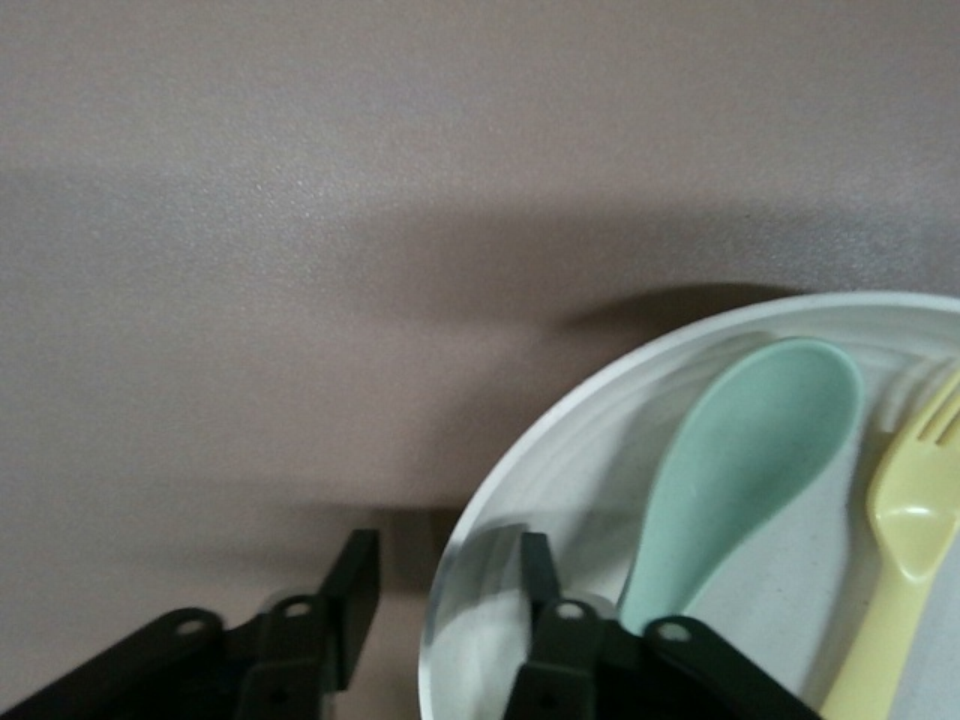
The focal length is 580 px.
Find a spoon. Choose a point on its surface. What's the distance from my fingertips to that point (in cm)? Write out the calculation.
Where the fingertips would meet: at (448, 586), depth ≈ 16.4 cm
Spoon: at (752, 449), depth ≈ 14.2 cm
Forward = object depth − fingertip depth = 14.2 − 16.4 = -2.2 cm
Right of the fingertips ≈ 7.6 cm
Down from the fingertips ≈ -4.2 cm
Distance = √(forward² + right² + down²) = √((-2.2)² + 7.6² + (-4.2)²) = 9.0 cm
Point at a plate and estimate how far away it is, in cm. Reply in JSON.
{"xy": [602, 449], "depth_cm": 15.5}
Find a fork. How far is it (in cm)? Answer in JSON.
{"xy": [909, 525], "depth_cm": 14.9}
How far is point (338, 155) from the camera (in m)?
0.145
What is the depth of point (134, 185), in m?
0.148
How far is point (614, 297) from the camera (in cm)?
15.1
